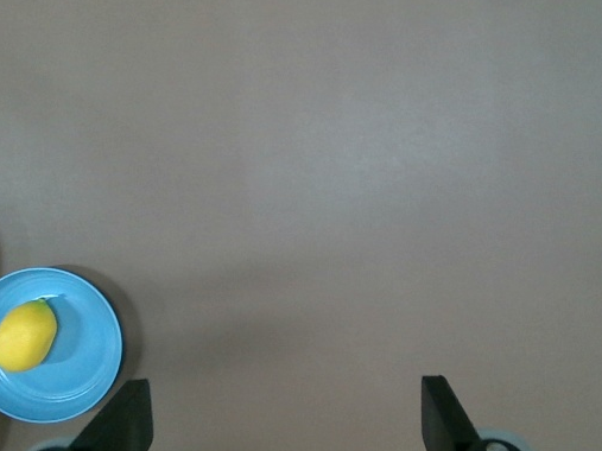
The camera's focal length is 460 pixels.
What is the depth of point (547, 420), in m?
0.613
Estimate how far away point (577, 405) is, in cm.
61.3
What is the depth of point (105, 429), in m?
0.117
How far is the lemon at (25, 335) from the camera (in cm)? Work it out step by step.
Actual size ≈ 6.1 cm
Edge pixels: (3, 320), (47, 350)
Size in the image = √((47 - 3)² + (350 - 320)²) = 53 px
Depth = focal length × actual size / size in the image = 460 × 6.1 / 53 = 52.9 cm
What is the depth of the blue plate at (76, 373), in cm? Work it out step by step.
Actual size ≈ 19.6 cm
Edge pixels: (42, 268), (42, 421)
Size in the image = 421 - 268 = 153 px
Depth = focal length × actual size / size in the image = 460 × 19.6 / 153 = 58.9 cm
